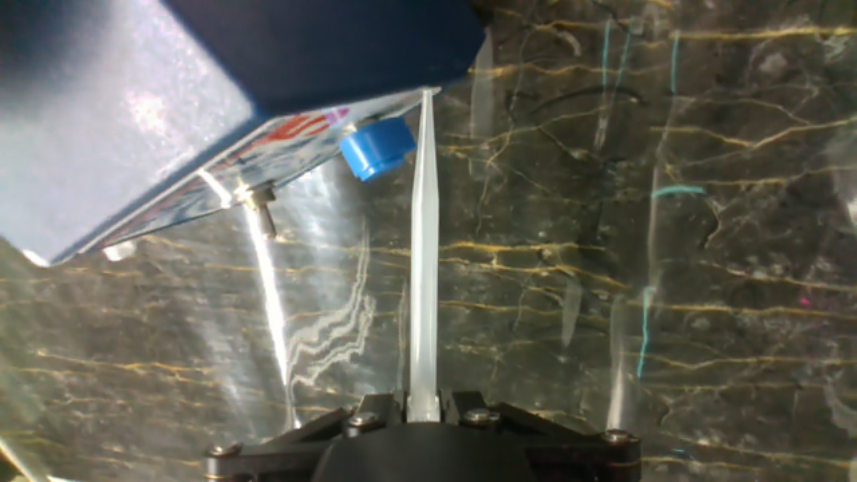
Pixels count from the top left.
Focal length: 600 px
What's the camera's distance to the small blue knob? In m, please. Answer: approximately 0.202 m
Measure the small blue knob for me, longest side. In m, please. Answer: approximately 0.024 m
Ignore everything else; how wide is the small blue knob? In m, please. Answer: approximately 0.016 m
